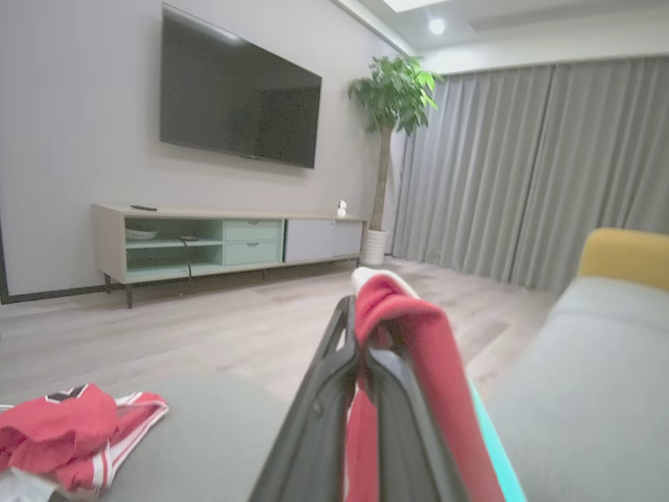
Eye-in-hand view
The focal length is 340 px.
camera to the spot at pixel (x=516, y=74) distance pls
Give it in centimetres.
327.3 centimetres
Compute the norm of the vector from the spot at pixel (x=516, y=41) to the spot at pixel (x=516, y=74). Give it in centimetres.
28.3 centimetres
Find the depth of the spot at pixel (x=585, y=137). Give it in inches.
114.7 inches
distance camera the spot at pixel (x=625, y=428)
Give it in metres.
0.484 metres
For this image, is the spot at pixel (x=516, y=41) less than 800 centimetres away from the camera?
yes
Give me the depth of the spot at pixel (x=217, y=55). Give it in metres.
2.195 metres
